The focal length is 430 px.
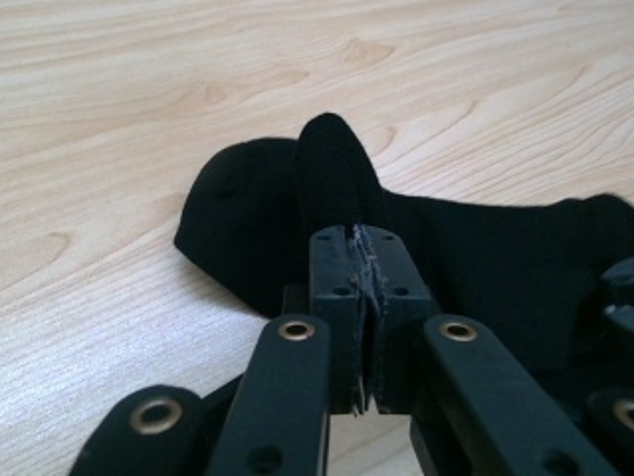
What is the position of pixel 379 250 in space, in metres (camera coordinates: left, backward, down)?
(-0.015, -0.101, 0.003)

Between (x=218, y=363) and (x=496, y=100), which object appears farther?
(x=496, y=100)

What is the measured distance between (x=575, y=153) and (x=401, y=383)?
0.23 meters

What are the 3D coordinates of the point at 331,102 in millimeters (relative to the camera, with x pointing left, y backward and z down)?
(-8, -241, -76)

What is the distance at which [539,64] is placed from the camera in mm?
299

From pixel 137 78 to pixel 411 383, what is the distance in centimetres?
21.5

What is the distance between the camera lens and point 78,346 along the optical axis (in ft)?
0.49

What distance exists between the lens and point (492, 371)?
0.06 m

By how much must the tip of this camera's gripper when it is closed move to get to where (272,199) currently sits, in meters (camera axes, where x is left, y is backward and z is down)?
(0.026, -0.060, -0.023)

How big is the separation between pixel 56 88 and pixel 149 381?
0.16 m

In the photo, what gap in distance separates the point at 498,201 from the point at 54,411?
0.21 m

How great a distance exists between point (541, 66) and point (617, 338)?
0.752ft

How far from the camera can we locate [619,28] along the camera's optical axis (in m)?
0.35

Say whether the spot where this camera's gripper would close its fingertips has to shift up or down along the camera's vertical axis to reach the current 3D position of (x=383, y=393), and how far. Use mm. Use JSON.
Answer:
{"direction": "down", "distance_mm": 22}

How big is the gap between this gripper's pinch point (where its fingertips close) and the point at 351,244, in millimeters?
6

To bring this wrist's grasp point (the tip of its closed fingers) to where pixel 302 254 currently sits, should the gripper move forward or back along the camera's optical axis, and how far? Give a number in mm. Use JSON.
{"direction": "forward", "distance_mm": 52}

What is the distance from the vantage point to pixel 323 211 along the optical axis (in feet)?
0.47

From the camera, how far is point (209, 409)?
0.06m

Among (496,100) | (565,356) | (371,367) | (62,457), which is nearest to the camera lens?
(371,367)

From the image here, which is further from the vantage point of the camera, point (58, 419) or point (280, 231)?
point (280, 231)

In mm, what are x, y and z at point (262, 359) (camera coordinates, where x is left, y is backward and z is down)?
(8, -67, 19)

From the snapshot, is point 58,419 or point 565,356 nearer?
point 58,419

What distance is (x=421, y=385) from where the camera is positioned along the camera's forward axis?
2.99 inches

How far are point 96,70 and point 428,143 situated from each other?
182mm

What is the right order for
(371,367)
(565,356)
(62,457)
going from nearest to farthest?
1. (371,367)
2. (62,457)
3. (565,356)

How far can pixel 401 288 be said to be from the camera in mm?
84

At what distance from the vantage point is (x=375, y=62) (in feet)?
0.88
